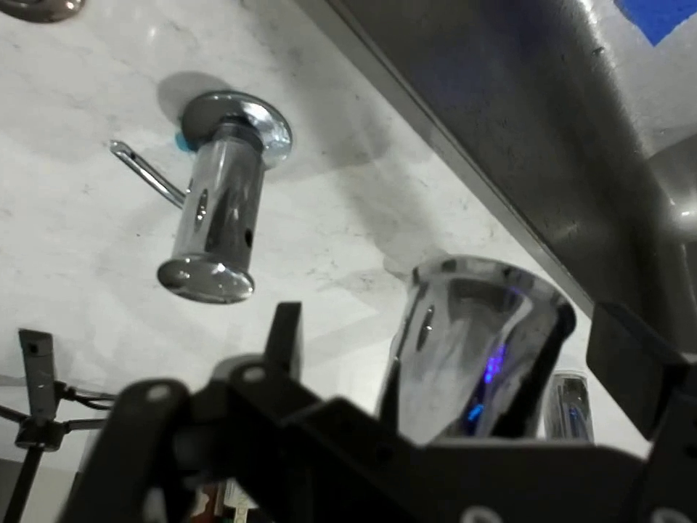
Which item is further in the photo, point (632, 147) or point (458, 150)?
point (632, 147)

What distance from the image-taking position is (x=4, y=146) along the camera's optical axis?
10.49 inches

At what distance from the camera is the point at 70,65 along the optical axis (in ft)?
0.722

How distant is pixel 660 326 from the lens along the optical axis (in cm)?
59.4

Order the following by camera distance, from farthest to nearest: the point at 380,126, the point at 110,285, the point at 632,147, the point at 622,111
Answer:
the point at 632,147 → the point at 622,111 → the point at 110,285 → the point at 380,126

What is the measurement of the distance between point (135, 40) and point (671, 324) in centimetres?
60.0

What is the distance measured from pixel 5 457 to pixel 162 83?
1293 mm

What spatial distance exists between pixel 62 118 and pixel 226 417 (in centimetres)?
20.0

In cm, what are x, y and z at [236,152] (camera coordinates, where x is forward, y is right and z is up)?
(22.9, -4.8, 4.7)

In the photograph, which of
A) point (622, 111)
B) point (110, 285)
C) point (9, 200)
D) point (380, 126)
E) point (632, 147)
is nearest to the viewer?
point (380, 126)

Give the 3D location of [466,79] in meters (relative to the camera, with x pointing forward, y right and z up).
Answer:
(0.319, 0.070, 0.108)

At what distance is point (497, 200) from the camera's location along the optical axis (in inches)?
11.88

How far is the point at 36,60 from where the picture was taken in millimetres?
219

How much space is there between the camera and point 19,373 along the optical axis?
0.620 m

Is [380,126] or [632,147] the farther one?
[632,147]

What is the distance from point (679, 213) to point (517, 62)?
0.333 meters

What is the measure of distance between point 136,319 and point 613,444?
0.656m

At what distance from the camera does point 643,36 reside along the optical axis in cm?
46.2

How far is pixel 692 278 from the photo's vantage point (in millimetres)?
596

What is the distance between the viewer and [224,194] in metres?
0.216

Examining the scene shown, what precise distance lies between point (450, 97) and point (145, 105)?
154 mm

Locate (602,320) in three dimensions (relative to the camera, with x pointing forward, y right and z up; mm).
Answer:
(153, 72, -17)
